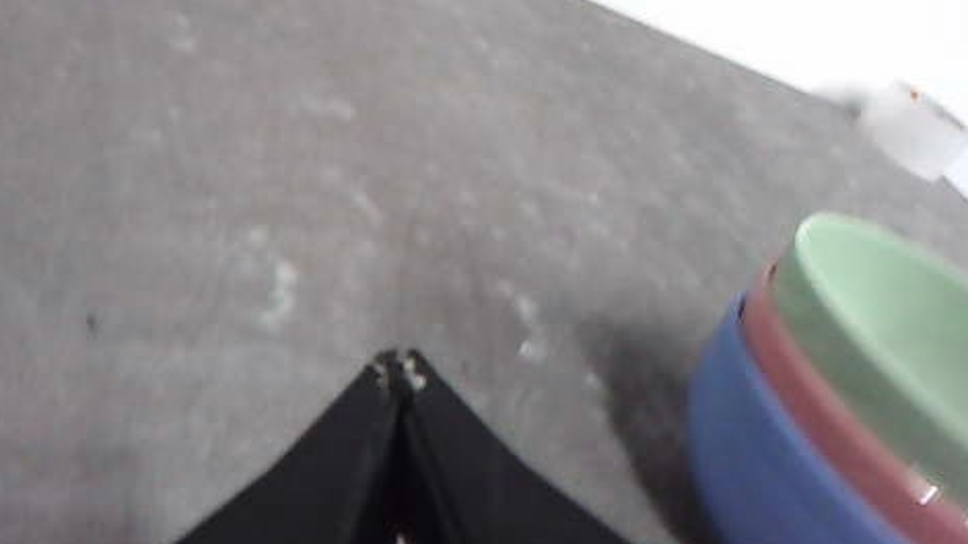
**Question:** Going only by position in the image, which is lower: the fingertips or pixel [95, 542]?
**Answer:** Pixel [95, 542].

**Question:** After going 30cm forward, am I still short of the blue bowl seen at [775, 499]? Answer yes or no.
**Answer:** No.

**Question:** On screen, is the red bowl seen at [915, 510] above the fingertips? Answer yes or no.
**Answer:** No.

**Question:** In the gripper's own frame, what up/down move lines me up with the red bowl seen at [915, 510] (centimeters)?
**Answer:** 12.0cm down.

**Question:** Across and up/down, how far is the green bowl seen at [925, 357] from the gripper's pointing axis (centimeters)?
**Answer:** 22.7cm to the right and 13.7cm down.

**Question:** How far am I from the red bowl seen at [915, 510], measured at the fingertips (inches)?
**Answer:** 9.1in.

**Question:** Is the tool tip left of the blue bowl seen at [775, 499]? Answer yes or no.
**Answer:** Yes.

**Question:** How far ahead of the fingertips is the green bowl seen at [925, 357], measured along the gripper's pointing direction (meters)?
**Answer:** 0.240m.

